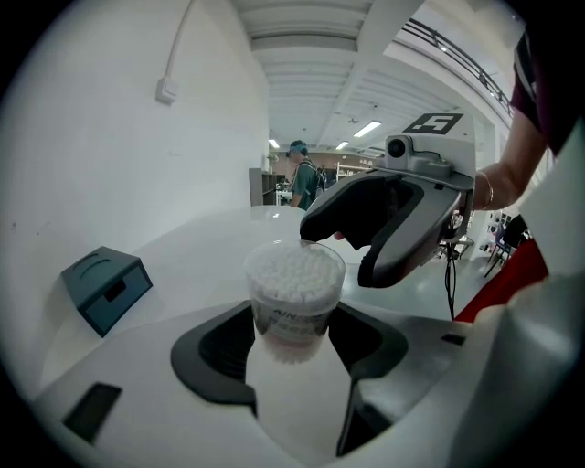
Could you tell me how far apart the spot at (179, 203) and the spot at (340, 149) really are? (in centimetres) 507.8 cm
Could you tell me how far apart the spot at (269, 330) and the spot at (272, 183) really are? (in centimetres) 205.8 cm
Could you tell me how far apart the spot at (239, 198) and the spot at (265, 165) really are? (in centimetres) 106.1 cm
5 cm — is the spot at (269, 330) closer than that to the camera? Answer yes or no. no
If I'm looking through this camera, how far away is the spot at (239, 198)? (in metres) 1.181 m
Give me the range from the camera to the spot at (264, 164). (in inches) 74.9 in
